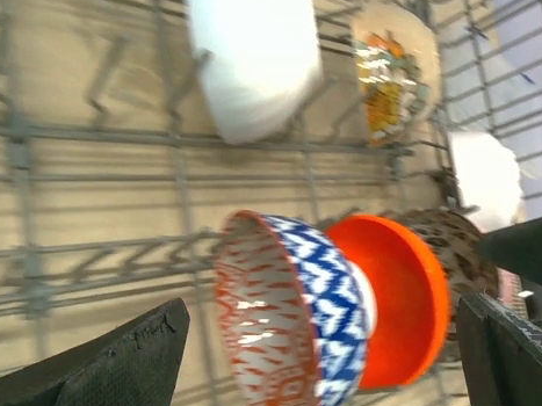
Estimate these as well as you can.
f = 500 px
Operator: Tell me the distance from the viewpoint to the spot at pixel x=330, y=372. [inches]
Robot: Depth: 9.0 in.
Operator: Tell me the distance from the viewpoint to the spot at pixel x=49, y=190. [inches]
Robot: Depth: 12.7 in.
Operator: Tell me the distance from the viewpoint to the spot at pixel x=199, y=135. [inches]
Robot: Depth: 15.2 in.
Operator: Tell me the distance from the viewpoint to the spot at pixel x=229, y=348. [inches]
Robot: Depth: 12.4 in.
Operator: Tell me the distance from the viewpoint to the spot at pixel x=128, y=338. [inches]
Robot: Depth: 4.4 in.
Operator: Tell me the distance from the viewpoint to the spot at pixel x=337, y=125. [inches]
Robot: Depth: 18.5 in.
